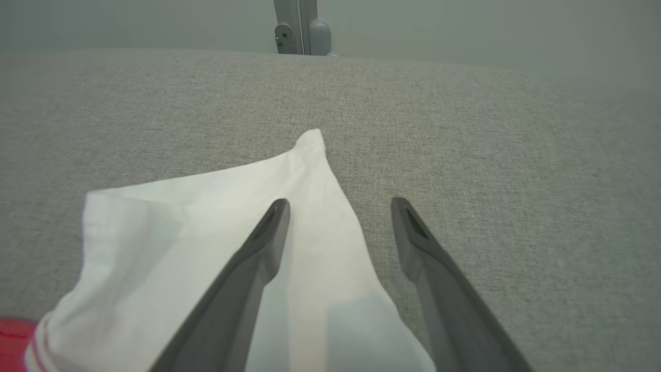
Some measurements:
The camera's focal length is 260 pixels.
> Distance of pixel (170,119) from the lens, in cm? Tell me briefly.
In camera coordinates, pixel (170,119) has a depth of 15.1 cm.
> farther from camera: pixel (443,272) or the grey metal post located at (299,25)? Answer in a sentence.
Of the two, pixel (443,272) and the grey metal post located at (299,25), the farther is the grey metal post located at (299,25).
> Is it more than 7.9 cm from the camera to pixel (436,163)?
yes
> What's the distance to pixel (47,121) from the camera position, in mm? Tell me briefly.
The z-distance from the camera to pixel (47,121) is 152 mm.
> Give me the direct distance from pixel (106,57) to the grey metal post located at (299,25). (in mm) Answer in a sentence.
The distance from pixel (106,57) to the grey metal post located at (299,25) is 329 mm.
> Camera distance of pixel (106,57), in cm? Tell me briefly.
Measured from the camera, pixel (106,57) is 18.9 cm away.
